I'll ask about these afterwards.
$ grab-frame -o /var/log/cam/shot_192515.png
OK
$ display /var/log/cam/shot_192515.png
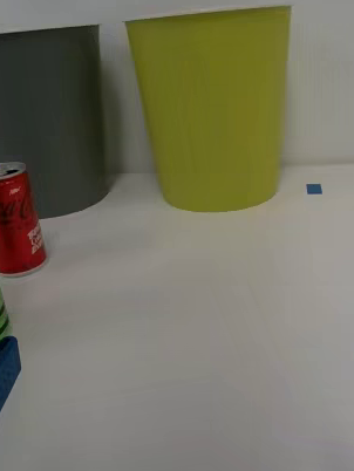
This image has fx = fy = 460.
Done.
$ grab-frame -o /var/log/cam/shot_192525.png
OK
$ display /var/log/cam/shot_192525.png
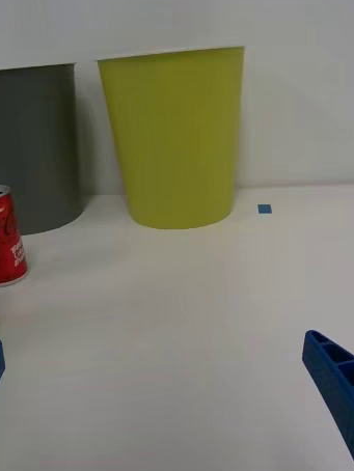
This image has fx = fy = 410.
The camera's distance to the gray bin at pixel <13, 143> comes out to 524mm.
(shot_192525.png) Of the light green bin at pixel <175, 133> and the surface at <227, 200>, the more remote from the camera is the surface at <227, 200>.
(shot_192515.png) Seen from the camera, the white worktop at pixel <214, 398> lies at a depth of 299mm.
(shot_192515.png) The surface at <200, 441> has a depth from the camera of 272mm.
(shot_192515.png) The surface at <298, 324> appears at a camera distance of 357mm.
